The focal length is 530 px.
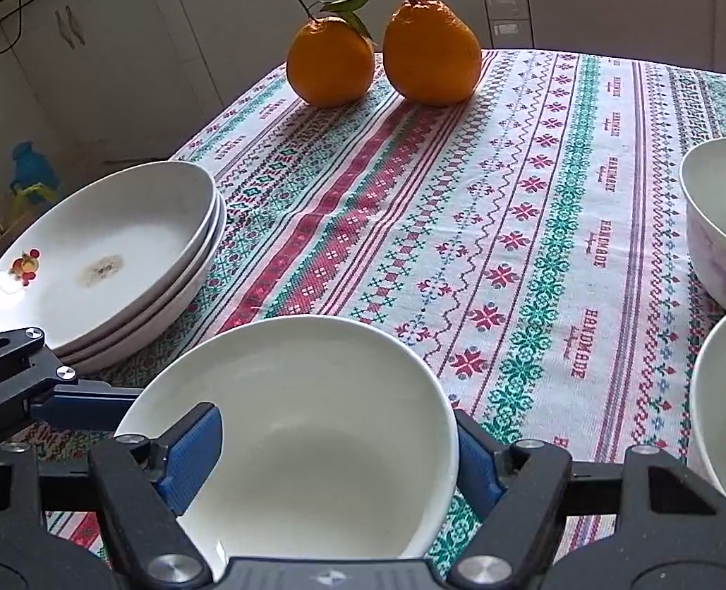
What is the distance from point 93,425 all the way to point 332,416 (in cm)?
8.8

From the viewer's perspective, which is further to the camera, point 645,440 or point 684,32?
point 684,32

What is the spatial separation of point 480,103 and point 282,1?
2.871ft

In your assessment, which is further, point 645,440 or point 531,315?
point 531,315

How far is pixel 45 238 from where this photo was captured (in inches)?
13.30

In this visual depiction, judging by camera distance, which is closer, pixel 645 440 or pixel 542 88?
pixel 645 440

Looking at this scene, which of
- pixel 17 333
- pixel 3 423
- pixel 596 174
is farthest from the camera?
pixel 596 174

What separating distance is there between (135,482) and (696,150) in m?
0.27

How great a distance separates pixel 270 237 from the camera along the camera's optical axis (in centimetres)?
32.9

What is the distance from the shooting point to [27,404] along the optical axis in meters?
0.15

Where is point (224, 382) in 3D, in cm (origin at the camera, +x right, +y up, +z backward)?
(-4.6, -2.9, -16.8)

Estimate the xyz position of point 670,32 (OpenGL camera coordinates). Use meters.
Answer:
(0.598, 0.498, -0.790)

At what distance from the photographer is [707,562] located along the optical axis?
51 mm

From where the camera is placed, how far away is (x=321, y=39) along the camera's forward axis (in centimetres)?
40.9

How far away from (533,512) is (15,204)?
1.43 metres

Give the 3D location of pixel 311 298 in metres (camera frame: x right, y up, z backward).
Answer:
(-0.028, -0.002, -0.283)

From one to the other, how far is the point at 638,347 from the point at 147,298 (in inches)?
9.14

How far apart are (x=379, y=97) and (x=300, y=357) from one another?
0.35m

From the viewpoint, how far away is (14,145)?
1515mm

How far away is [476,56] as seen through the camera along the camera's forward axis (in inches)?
15.06

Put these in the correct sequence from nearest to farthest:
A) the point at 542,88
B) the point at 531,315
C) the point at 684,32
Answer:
the point at 531,315
the point at 542,88
the point at 684,32

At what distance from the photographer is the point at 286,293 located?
0.954ft

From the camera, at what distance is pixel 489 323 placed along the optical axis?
0.24 meters
